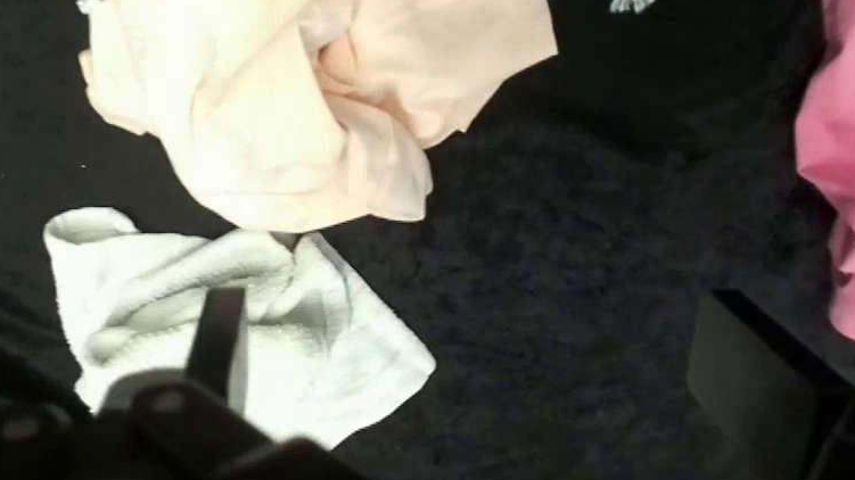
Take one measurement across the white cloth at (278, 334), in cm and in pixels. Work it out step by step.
Real size ≈ 22.2 cm
Edges: (59, 308), (430, 353)
Size in the image = √((430 − 59)² + (353 − 308)²) = 374 px
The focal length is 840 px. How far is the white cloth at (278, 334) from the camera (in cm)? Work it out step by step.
Depth = focal length × real size ÷ size in the image = 840 × 22.2 ÷ 374 = 49.9 cm
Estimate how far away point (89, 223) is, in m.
0.490
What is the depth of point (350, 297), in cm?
48.6
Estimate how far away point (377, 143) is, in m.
0.393
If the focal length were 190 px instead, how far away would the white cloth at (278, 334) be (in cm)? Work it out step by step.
Depth = focal length × real size ÷ size in the image = 190 × 22.2 ÷ 374 = 11.3 cm
